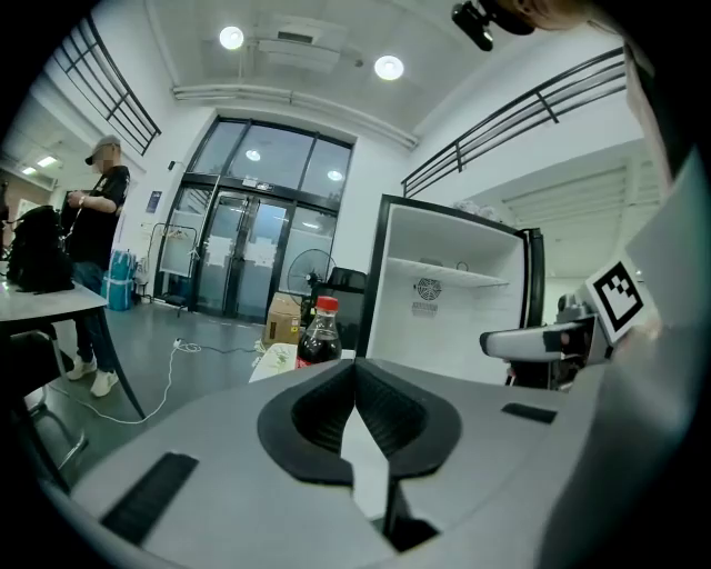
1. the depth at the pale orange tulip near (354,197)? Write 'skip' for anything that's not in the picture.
skip
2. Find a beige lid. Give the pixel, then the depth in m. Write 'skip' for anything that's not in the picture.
skip
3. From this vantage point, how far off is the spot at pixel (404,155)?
3.61 metres
